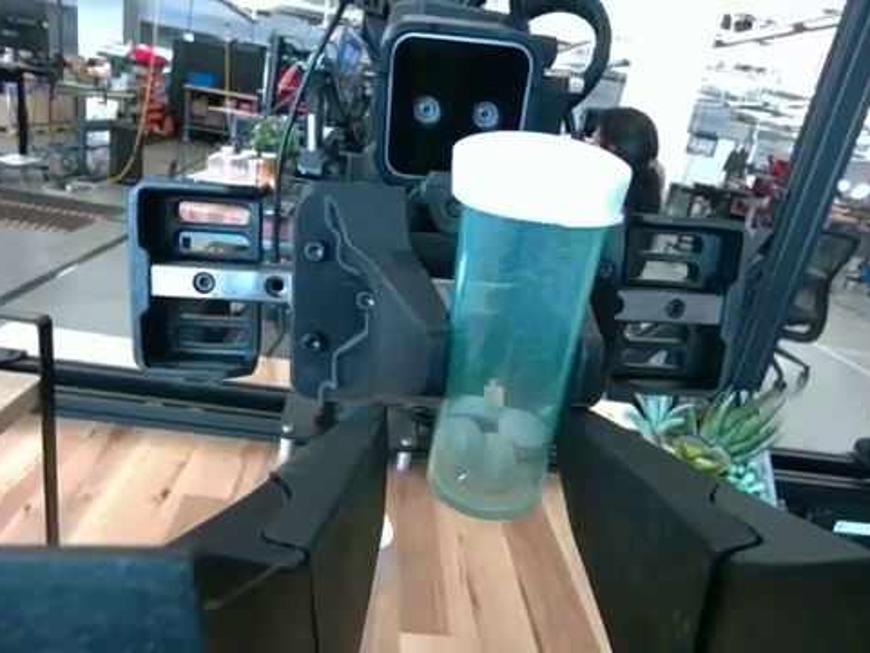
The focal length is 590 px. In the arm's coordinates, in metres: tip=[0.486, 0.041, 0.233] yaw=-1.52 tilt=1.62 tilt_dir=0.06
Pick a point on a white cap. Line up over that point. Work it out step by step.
White cap: pixel (537, 178)
Spot straight below the gripper: (484, 434)
Gap right in the picture ≈ -0.001 m
Gap up in the picture ≈ -0.009 m (as if seen from straight overhead; perspective puts the point's pixel above the landing spot)
Picture right, in the arm's axes = (cos(yaw), sin(yaw)) = (cos(-1.52), sin(-1.52)) = (0.051, -0.999)
Picture up, in the arm's axes = (-sin(yaw), cos(yaw)) = (0.999, 0.051)
Move = gap right * picture right + gap up * picture up = -0.001 * (0.051, -0.999) + (-0.009) * (0.999, 0.051) = (-0.009, 0.001) m
New position = tip + move = (0.486, 0.041) + (-0.009, 0.001) = (0.477, 0.042) m
Length of the move = sqrt((-0.009)^2 + 0.001^2) = 0.009 m
Lined up before moving (within 0.02 m)? 0.009 < 0.02, so yes
